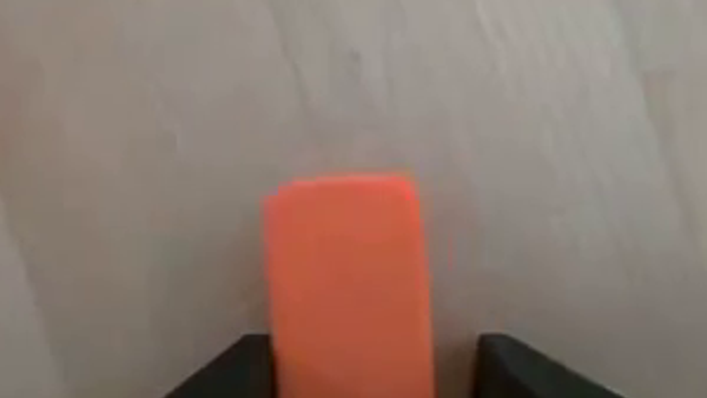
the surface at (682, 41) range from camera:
104 millimeters
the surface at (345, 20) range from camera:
103 millimeters
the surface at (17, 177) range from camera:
100 millimeters
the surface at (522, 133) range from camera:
103 millimeters
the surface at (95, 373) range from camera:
100 millimeters
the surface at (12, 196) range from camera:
100 millimeters
